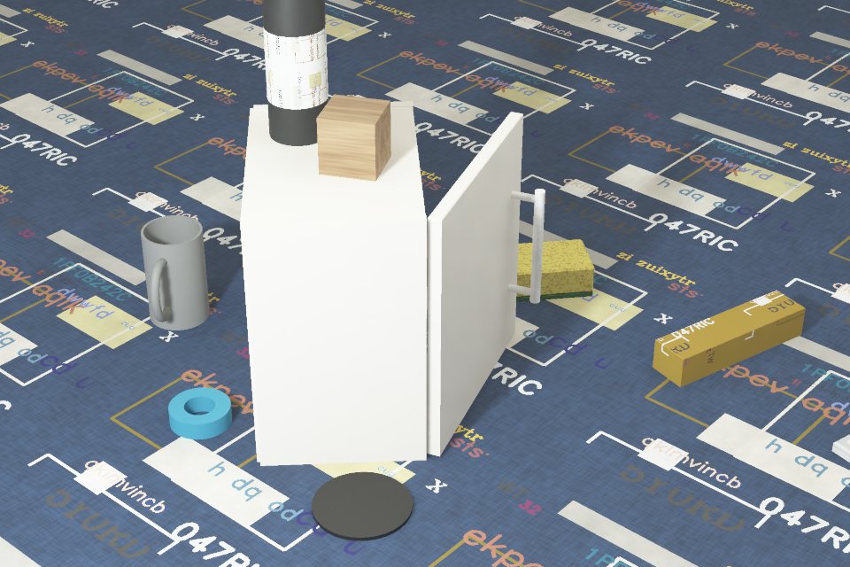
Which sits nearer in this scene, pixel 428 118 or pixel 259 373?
pixel 259 373

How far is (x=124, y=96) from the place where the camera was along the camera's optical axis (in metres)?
2.26

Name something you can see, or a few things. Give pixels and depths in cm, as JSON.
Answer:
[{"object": "sponge", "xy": [558, 270], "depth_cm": 177.7}]

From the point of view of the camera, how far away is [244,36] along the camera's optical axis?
2.45m

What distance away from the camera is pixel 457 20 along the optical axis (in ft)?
8.22

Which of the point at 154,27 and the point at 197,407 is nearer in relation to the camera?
the point at 197,407

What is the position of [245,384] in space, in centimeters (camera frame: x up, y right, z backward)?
(-10.7, -19.1, -165.4)

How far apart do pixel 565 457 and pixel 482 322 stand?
16.4 centimetres

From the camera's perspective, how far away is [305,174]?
147.6 centimetres

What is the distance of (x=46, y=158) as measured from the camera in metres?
2.10

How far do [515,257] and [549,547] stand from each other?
0.36 meters

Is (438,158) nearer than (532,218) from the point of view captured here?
No

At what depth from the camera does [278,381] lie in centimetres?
148.3

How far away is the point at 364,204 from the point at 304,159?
10.7 centimetres

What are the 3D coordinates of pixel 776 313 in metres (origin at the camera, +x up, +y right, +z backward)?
(-0.033, 0.387, -1.704)

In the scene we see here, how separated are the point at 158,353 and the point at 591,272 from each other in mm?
499

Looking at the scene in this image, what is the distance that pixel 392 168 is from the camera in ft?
4.87

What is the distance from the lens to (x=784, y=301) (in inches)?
67.88
